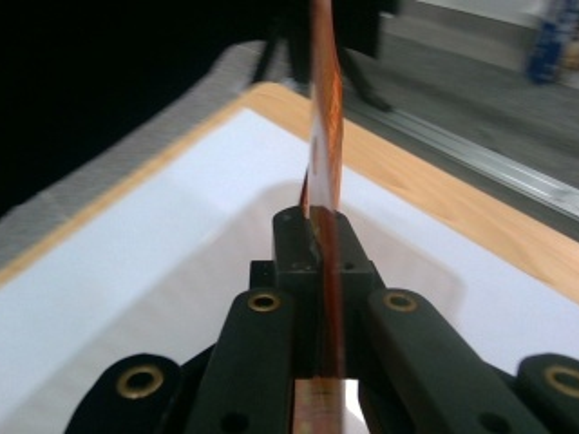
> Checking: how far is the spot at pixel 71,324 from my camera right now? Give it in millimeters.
Somewhere near 317 mm.
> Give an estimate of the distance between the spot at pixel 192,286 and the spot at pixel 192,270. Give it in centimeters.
Roughly 1.2 cm in a straight line.
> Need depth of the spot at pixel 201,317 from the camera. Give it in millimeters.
Looks like 264 mm.
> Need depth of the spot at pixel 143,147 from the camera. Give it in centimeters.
That's 126.4 cm.
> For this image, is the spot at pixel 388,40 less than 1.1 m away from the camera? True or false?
False.
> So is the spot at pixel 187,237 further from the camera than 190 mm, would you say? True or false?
True.
